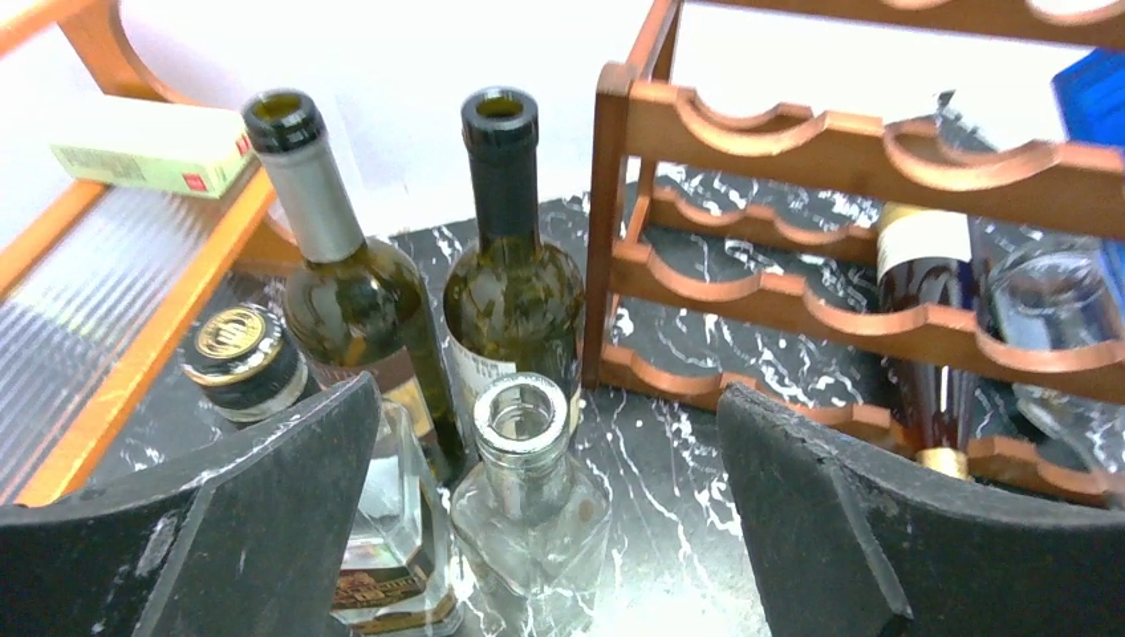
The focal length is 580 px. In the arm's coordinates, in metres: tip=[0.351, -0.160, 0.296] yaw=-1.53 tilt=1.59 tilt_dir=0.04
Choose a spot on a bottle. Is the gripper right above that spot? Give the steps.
Bottle: at (528, 507)
Spot straight below the gripper: (543, 446)
Gap right in the image ≈ -0.005 m
Gap up in the image ≈ -0.006 m
Image right, in the arm's axes = (cos(yaw), sin(yaw)) = (cos(-1.53), sin(-1.53)) = (0.041, -0.999)
Image up, in the arm's axes = (-sin(yaw), cos(yaw)) = (0.999, 0.041)
Move = gap right × image right + gap up × image up = -0.005 × (0.041, -0.999) + (-0.006) × (0.999, 0.041) = (-0.006, 0.005) m
Goal = tip + move = (0.351, -0.160) + (-0.006, 0.005) = (0.345, -0.155) m
Distance to move = √((-0.006)² + 0.005²) = 0.008 m
Lined up (within 0.02 m)? 0.008 < 0.02, so yes
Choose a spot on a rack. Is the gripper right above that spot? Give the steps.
Rack: at (833, 151)
Spot straight below the gripper: (543, 446)
Gap right in the image ≈ 0.134 m
Gap up in the image ≈ 0.152 m
Image right, in the arm's axes = (cos(yaw), sin(yaw)) = (cos(-1.53), sin(-1.53)) = (0.041, -0.999)
Image up, in the arm's axes = (-sin(yaw), cos(yaw)) = (0.999, 0.041)
Move = gap right × image right + gap up × image up = 0.134 × (0.041, -0.999) + 0.152 × (0.999, 0.041) = (0.157, -0.128) m
Goal = tip + move = (0.351, -0.160) + (0.157, -0.128) = (0.508, -0.288) m
Distance to move = √(0.157² + (-0.128)²) = 0.203 m
Lined up (within 0.02 m)? 0.203 ≥ 0.02, so no
